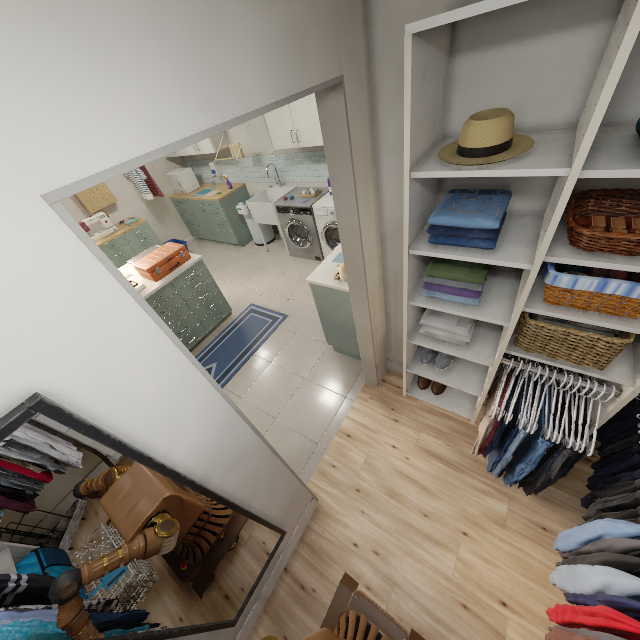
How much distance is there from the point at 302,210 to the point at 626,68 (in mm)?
3023

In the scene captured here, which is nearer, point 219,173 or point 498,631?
point 498,631

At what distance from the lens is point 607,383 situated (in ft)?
3.932

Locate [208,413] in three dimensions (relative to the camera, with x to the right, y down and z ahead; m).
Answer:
(-0.350, 0.293, 0.847)

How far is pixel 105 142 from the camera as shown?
48.4 centimetres

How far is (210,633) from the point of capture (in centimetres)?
118.1

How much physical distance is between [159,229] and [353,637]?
5.848 metres

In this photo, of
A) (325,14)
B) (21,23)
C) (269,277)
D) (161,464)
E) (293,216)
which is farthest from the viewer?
(269,277)

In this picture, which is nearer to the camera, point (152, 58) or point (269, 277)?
point (152, 58)

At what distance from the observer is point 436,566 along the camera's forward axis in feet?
4.970

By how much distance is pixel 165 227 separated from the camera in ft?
16.771

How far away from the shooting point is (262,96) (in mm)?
717

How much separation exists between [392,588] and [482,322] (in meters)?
1.550

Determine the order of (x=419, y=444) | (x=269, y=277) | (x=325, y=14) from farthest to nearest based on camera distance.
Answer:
(x=269, y=277)
(x=419, y=444)
(x=325, y=14)

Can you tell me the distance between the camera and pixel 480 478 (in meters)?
1.756

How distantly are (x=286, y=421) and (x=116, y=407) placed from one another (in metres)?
1.843

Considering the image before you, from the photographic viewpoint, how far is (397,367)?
237.9 cm

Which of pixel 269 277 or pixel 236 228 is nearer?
pixel 269 277

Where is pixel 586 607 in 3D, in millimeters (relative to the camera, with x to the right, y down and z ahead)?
(1002, 1081, 1015)

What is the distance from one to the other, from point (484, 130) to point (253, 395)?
8.092 ft

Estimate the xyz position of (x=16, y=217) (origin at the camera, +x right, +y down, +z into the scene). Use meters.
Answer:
(-0.473, -0.160, 0.421)

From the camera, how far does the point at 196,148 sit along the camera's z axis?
4.176 metres

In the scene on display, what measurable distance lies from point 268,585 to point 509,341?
1834mm
